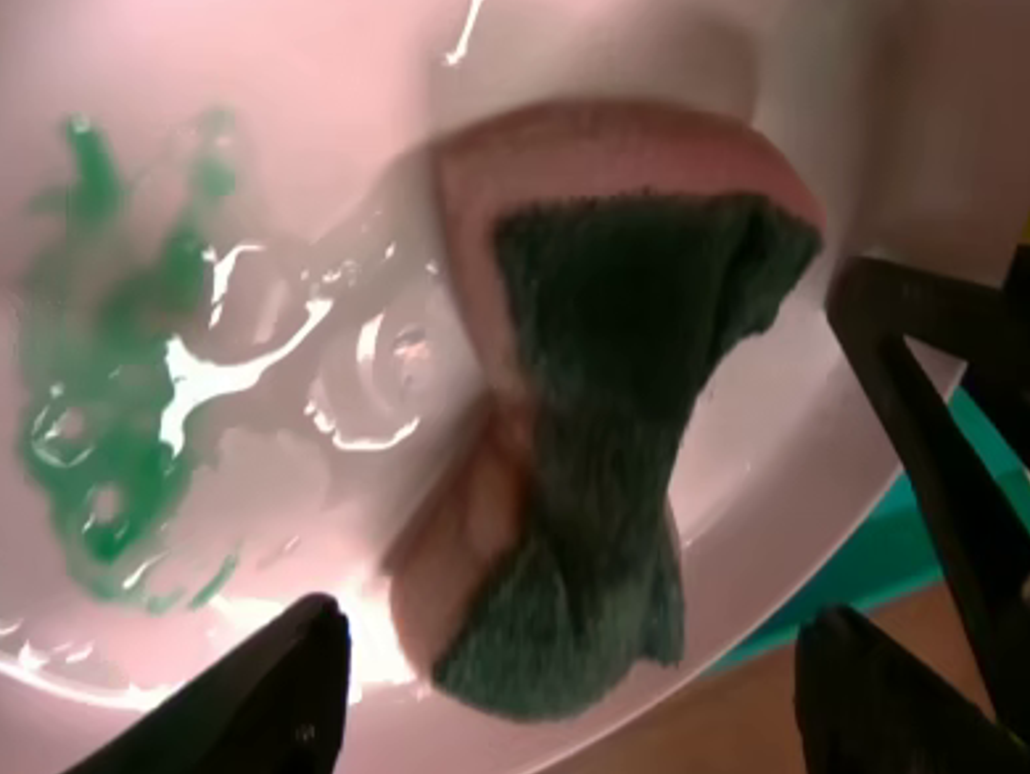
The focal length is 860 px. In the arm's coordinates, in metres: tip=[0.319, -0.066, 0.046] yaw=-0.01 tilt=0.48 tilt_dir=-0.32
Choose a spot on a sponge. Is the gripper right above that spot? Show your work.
Sponge: at (614, 387)
Spot straight below the gripper: (429, 393)
Error right in the picture ~ 0.016 m
Error up in the picture ~ 0.016 m
Picture right, in the arm's axes = (cos(yaw), sin(yaw)) = (cos(-0.01), sin(-0.01)) = (1.000, -0.010)
Picture up, in the arm's axes = (-sin(yaw), cos(yaw)) = (0.010, 1.000)
Move = error right * picture right + error up * picture up = 0.016 * (1.000, -0.010) + 0.016 * (0.010, 1.000) = (0.016, 0.016) m
Target = tip + move = (0.319, -0.066) + (0.016, 0.016) = (0.335, -0.050) m
Distance to move = sqrt(0.016**2 + 0.016**2) = 0.023 m
Lined up (within 0.02 m)? 0.023 >= 0.02, so no
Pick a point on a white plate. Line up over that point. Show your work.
White plate: at (257, 122)
Spot straight below the gripper: (429, 393)
Error right in the picture ~ -0.017 m
Error up in the picture ~ 0.047 m
Picture right, in the arm's axes = (cos(yaw), sin(yaw)) = (cos(-0.01), sin(-0.01)) = (1.000, -0.010)
Picture up, in the arm's axes = (-sin(yaw), cos(yaw)) = (0.010, 1.000)
Move = error right * picture right + error up * picture up = -0.017 * (1.000, -0.010) + 0.047 * (0.010, 1.000) = (-0.017, 0.047) m
Target = tip + move = (0.319, -0.066) + (-0.017, 0.047) = (0.302, -0.019) m
Distance to move = sqrt((-0.017)**2 + 0.047**2) = 0.050 m
Already lined up (within 0.02 m)? 0.050 >= 0.02, so no
